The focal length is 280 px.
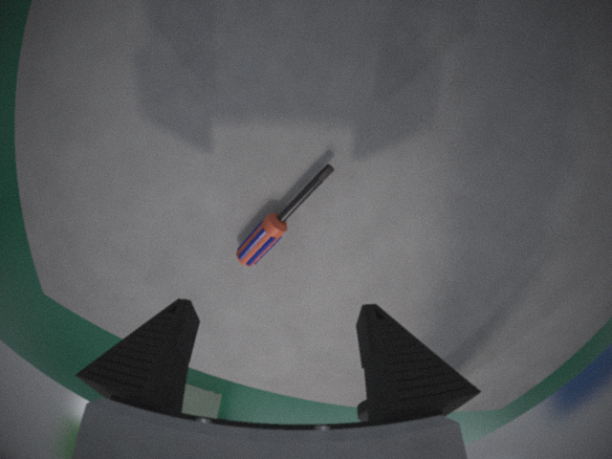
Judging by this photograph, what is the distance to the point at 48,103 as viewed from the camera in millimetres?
135

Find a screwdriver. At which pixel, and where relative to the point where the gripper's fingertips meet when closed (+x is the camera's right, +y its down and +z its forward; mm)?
(275, 224), offset (-5, -42, 53)

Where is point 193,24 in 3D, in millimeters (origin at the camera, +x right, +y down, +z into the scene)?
(-65, -118, 119)

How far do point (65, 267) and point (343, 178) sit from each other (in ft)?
1.010

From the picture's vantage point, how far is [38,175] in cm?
16.7

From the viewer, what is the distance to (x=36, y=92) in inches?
5.04

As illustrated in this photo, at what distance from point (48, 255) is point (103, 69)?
0.230 metres

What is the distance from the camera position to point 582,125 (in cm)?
13.1

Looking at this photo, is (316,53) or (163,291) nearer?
(316,53)

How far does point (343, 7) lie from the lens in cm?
11.5

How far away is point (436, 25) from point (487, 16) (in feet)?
0.127

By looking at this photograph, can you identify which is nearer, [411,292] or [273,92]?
[273,92]

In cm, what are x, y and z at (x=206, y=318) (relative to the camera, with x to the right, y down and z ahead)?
(-9.7, 8.7, 24.8)

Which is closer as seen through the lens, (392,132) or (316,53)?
(316,53)

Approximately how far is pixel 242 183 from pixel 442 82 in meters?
0.140

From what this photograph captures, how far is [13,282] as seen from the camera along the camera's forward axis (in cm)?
128.5

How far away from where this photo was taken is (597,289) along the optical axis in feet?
0.758

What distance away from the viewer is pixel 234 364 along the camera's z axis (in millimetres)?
292
